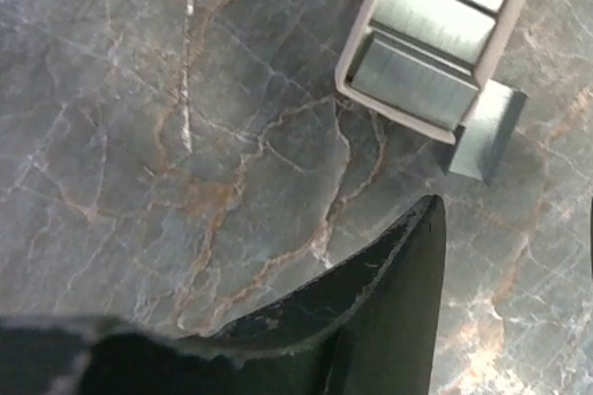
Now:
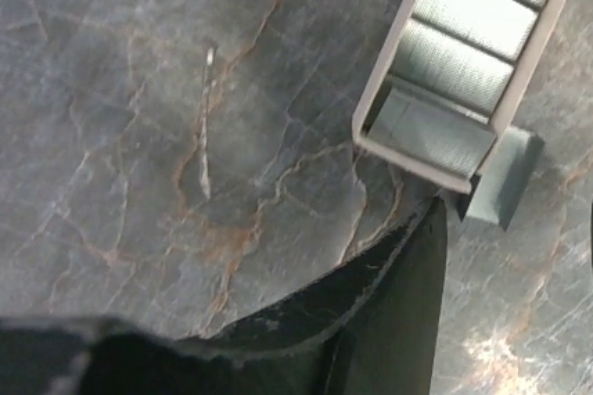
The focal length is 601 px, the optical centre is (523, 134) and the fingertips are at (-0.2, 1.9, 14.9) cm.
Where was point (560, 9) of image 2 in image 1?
out of view
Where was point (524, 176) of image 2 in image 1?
[507, 132]
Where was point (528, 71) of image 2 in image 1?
[509, 25]
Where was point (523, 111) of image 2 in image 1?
[504, 66]
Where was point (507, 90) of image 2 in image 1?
[489, 44]
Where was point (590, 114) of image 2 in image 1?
[571, 70]
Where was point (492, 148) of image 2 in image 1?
[474, 103]
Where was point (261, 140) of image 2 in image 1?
[242, 93]
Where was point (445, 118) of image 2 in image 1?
[427, 70]
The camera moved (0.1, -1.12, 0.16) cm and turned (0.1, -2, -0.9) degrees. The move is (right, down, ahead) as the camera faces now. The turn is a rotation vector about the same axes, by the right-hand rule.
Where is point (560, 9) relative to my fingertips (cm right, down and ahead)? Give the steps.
Match in image 1: out of view, so can't triangulate
Depth ≈ 13.6 cm
Right of the camera = (x - centre x) * depth / focal length = (560 - 523) * 13.6 / 601 = 0.8 cm
Down from the camera = (y - centre y) * depth / focal length = (9 - 134) * 13.6 / 601 = -2.8 cm
Offset = (right, down, depth) - fingertips = (0.8, -2.8, 13.6) - (-0.2, 1.9, 14.9) = (1.0, -4.7, -1.3) cm
Between the fingers? no
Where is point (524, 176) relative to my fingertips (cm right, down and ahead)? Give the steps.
Match in image 1: (507, 132)
Lens distortion: small
Without the rotation = (507, 132) rotated by (-0.1, 2, 0.9) degrees = (528, 133)
Parallax in y = 133 - 176 = -43 px
Pixels from centre = 133 - 134 = -1 px
Depth = (focal length * move down - pixels from centre * move ahead) / parallax = (601 * (-1.12) - (-1) * 0.16) / (-43) = (-673.12 - (-0.16)) / (-43) = -672.96 / (-43) = 15.7 cm
Right of the camera = (x - centre x) * depth / focal length = (524 - 523) * 15.7 / 601 = 0.0 cm
Down from the camera = (y - centre y) * depth / focal length = (176 - 134) * 15.7 / 601 = 1.1 cm
Offset = (right, down, depth) - fingertips = (0.0, 1.1, 15.7) - (-0.2, 1.9, 14.9) = (0.2, -0.8, 0.8) cm
Between the fingers? maybe
